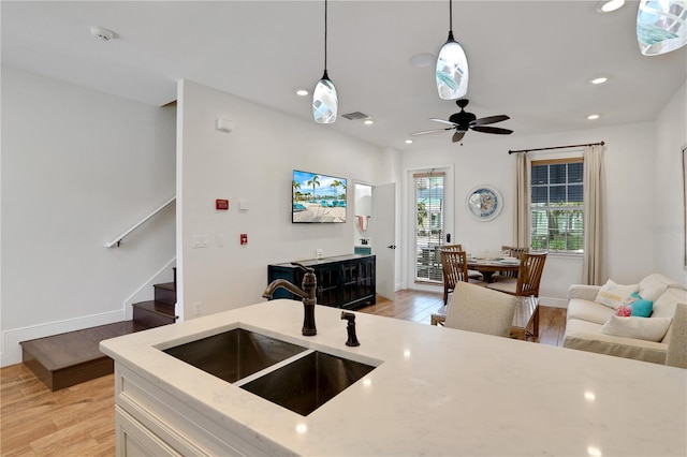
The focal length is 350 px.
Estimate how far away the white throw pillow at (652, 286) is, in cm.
321.5
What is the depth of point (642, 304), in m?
2.846
